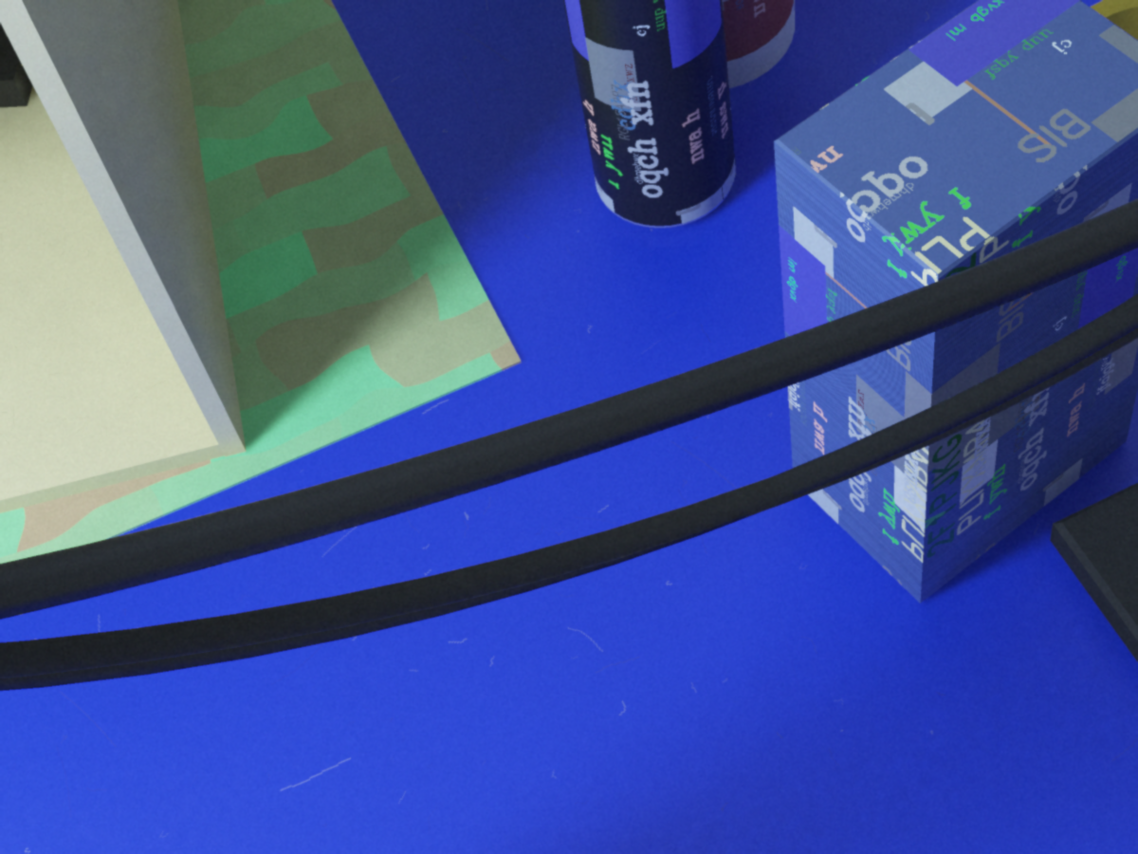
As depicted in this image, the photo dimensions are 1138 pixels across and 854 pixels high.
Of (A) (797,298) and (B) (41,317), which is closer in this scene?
(A) (797,298)

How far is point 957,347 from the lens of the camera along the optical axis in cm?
51.4

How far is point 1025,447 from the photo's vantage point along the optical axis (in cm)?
59.2

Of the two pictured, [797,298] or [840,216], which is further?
[797,298]

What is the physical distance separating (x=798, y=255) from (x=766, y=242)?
171mm

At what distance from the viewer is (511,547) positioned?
655 millimetres

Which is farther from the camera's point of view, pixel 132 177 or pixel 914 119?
pixel 132 177

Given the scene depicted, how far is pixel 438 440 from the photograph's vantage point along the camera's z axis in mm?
683

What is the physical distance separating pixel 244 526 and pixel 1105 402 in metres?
0.341

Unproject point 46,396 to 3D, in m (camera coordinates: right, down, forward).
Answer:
(-0.190, -0.011, 0.704)

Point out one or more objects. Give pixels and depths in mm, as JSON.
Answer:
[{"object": "box", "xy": [935, 205], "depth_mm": 492}]

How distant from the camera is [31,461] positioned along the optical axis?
0.689 metres

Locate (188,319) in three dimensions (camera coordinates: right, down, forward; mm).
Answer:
(-125, -35, 638)

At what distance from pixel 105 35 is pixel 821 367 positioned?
0.318m

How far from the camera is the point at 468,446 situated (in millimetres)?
377

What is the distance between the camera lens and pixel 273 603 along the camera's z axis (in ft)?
2.150

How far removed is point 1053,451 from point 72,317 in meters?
0.359

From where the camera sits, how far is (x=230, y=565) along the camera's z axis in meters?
0.666
